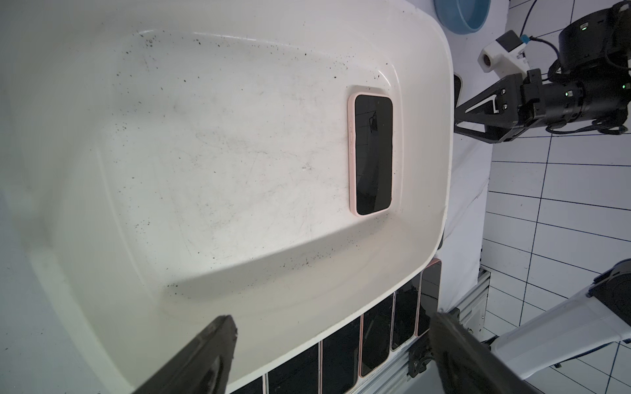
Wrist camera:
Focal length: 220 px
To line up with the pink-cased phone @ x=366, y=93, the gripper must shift right.
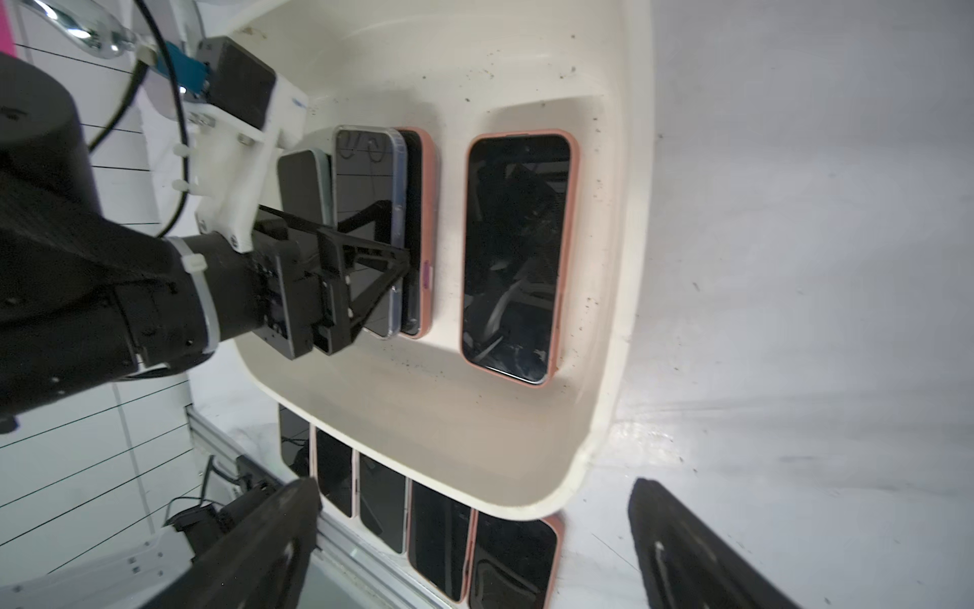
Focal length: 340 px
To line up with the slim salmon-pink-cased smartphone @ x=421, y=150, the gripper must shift left.
